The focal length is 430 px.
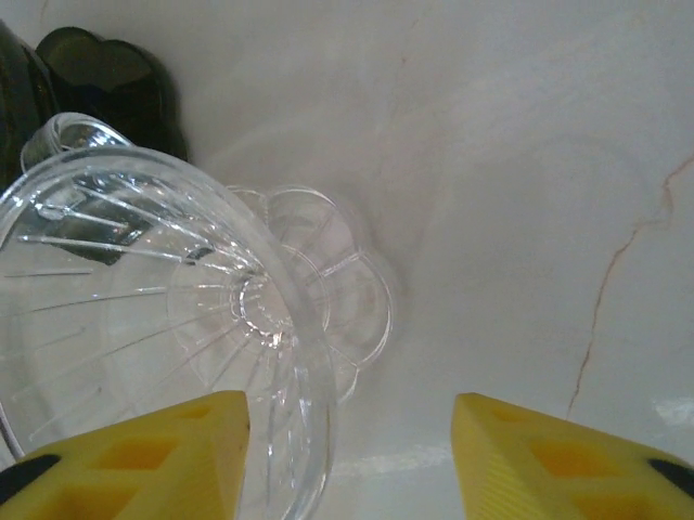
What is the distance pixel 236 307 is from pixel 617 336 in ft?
0.45

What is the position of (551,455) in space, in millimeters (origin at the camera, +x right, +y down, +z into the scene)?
(35, 33, 71)

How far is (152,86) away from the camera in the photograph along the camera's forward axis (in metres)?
0.17

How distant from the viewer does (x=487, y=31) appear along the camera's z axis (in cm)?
13.7

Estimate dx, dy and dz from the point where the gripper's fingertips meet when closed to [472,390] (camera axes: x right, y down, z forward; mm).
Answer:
(46, 15, 63)

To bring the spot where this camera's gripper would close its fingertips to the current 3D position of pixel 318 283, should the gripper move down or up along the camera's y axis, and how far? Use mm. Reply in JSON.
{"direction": "up", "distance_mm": 24}

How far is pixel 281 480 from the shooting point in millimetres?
175

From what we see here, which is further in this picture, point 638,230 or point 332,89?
point 332,89

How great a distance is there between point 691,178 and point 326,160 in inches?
4.59

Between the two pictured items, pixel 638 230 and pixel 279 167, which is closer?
pixel 638 230

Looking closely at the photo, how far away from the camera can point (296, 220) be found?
0.555 ft

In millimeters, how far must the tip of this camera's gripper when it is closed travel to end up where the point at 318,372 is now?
76

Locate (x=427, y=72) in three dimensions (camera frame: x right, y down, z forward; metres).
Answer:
(0.028, -0.064, 0.145)

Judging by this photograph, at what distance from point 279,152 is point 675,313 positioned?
147 millimetres

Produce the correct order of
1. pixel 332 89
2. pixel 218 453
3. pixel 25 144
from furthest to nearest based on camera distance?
pixel 332 89
pixel 25 144
pixel 218 453

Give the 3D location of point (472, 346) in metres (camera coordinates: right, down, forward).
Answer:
(0.046, 0.031, 0.154)

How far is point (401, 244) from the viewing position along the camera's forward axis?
157 millimetres

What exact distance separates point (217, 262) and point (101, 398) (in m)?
0.09

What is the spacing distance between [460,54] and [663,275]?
9.6 centimetres

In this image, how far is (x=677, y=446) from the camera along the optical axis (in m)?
0.14

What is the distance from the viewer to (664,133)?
0.415 ft

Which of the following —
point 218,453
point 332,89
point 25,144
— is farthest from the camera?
point 332,89

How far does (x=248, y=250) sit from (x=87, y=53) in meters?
0.11

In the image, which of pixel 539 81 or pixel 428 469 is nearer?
pixel 539 81

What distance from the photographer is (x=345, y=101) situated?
15.6 cm

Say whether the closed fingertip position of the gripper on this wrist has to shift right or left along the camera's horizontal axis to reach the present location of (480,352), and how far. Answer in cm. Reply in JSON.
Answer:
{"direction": "right", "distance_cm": 4.8}

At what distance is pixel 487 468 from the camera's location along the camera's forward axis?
0.239 feet
